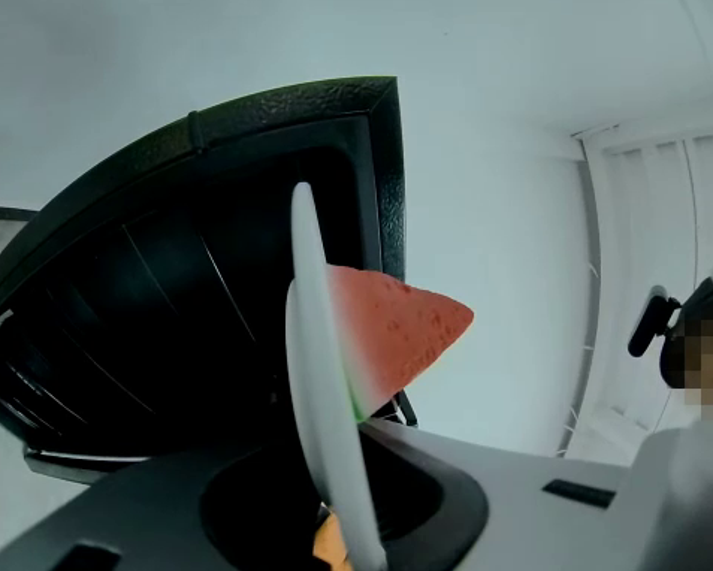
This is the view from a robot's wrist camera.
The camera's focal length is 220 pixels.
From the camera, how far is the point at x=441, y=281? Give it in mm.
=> 1018 millimetres or so.
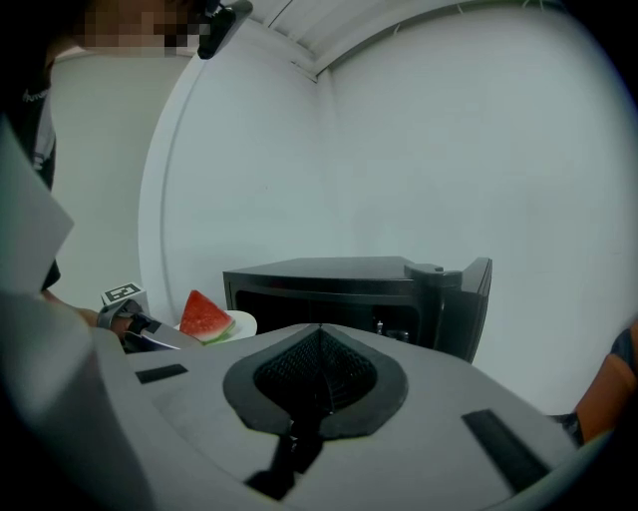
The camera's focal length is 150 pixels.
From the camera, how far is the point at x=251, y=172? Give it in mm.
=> 694 millimetres or so.
